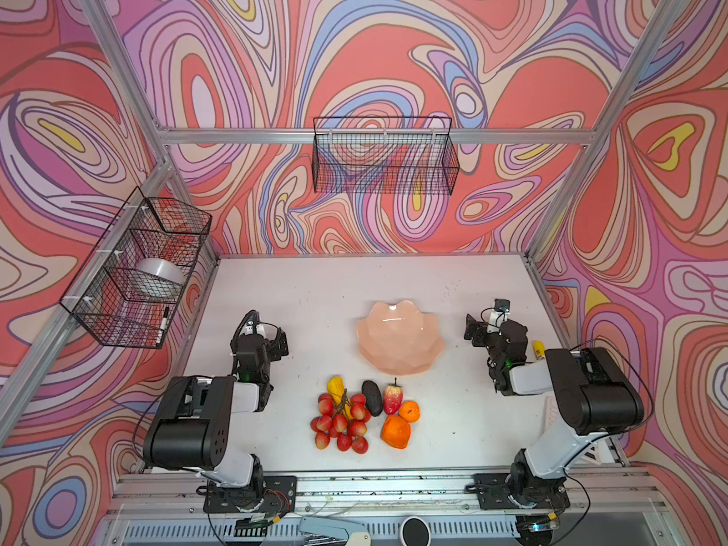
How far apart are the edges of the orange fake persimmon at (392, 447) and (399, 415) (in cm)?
7.3
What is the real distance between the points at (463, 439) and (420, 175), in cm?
76.4
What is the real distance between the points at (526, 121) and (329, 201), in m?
0.62
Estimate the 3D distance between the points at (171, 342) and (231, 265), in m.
0.37
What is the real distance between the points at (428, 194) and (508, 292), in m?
0.43
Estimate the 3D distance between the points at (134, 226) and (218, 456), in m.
0.60
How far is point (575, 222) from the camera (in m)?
1.05
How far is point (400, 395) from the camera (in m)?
0.86
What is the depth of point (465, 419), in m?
0.86
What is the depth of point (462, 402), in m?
0.89
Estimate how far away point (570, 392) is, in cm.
50.3
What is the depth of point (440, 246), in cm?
127.0
